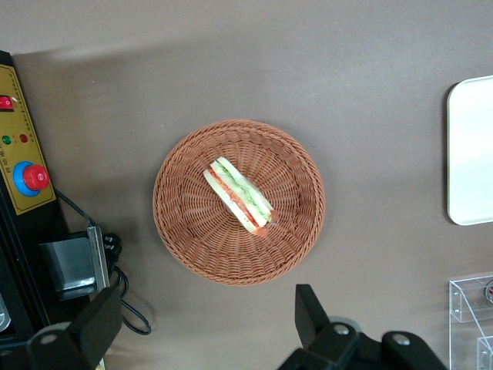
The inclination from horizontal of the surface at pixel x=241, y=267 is 50°.
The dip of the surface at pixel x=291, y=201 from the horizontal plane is 3°.
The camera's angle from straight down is 12°.
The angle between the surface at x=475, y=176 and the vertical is 90°.
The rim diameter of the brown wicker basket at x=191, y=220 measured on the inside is 274 mm.
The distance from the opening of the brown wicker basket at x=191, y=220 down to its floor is 46 mm.
